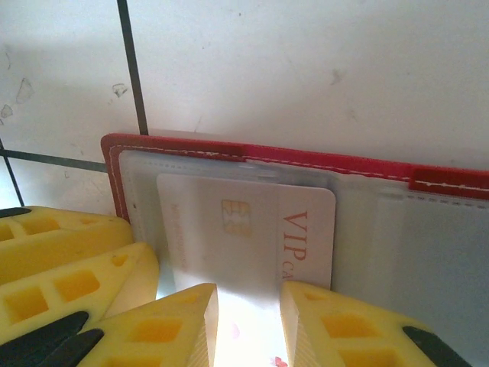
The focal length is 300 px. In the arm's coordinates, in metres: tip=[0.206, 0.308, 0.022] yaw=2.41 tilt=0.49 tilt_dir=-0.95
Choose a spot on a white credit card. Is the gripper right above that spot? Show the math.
White credit card: at (244, 222)
Going straight down, the gripper lands at: (254, 293)
Offset right in the image ≈ -0.002 m
Offset up in the image ≈ 0.025 m
Image right, in the arm's axes = (cos(yaw), sin(yaw)) = (cos(2.41), sin(2.41)) = (-0.744, 0.668)
Image up, in the arm's axes = (-sin(yaw), cos(yaw)) = (-0.668, -0.744)
Move = offset right × image right + offset up × image up = -0.002 × (-0.744, 0.668) + 0.025 × (-0.668, -0.744) = (-0.015, -0.020) m
Target = tip + move = (0.206, 0.308) + (-0.015, -0.020) = (0.191, 0.288) m
Distance to move = √((-0.015)² + (-0.020)²) = 0.025 m
Lined up (within 0.02 m)? 0.025 ≥ 0.02, so no
